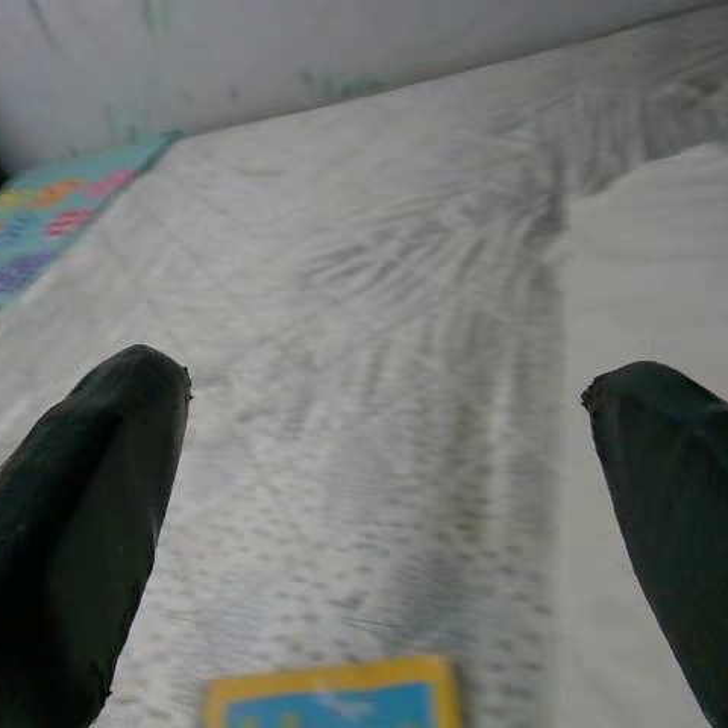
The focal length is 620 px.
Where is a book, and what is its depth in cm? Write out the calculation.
Position in the image: (334, 701)
Edge pixels: (205, 691), (458, 691)
Apparent size = 458 - 205 = 253 px
Actual size ≈ 17.0 cm
Depth = focal length · actual size / apparent size = 620 · 17.0 / 253 = 41.7 cm
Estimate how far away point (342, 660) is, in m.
0.418
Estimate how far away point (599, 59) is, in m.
1.043
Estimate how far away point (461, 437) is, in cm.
53.7
